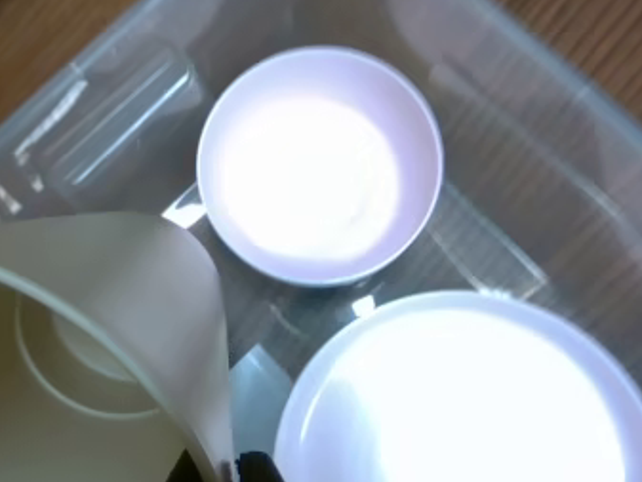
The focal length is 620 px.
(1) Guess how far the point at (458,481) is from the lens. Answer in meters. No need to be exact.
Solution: Roughly 0.33 m from the viewpoint.
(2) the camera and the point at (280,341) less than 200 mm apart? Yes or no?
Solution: No
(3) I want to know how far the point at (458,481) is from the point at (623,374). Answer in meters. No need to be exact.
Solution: My estimate is 0.10 m.
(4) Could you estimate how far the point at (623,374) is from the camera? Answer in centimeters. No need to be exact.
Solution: Roughly 33 cm from the viewpoint.
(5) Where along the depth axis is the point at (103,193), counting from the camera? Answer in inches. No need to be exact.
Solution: 13 in or so.
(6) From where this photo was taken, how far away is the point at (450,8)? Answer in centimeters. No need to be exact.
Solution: 26 cm.
